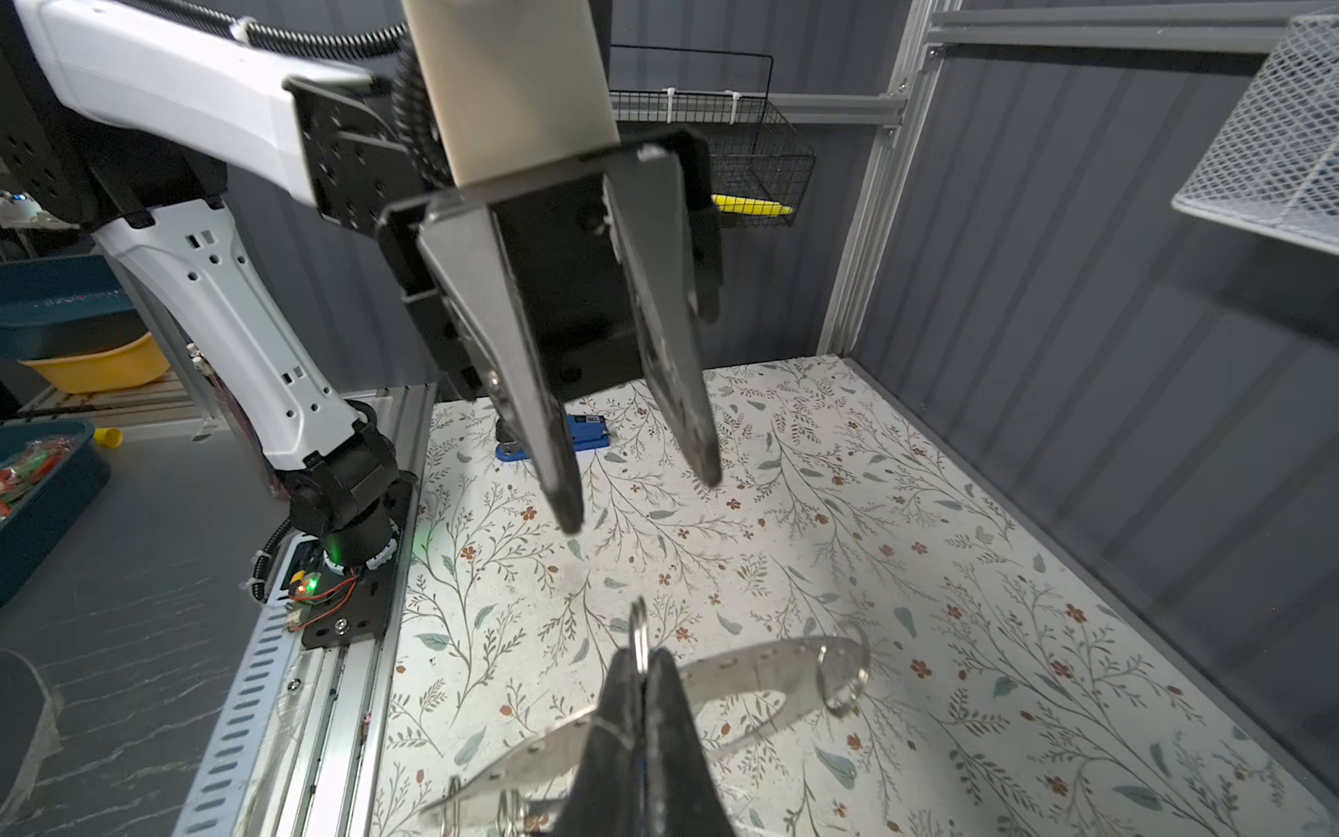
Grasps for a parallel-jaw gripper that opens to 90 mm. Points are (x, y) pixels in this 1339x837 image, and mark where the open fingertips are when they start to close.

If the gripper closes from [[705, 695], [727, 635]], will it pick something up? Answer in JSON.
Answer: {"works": true}

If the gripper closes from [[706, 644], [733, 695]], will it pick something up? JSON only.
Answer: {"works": true}

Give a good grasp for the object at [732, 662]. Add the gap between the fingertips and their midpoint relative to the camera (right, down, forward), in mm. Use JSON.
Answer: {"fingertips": [[706, 638], [737, 701]], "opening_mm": 56, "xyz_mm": [68, 220, 423]}

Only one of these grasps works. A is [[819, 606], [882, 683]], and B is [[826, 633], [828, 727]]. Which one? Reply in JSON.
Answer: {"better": "B", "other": "off_balance"}

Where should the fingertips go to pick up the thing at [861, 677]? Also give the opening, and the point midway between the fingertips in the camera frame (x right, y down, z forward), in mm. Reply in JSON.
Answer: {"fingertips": [[813, 626], [822, 732]], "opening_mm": 89, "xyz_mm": [155, 225, 422]}

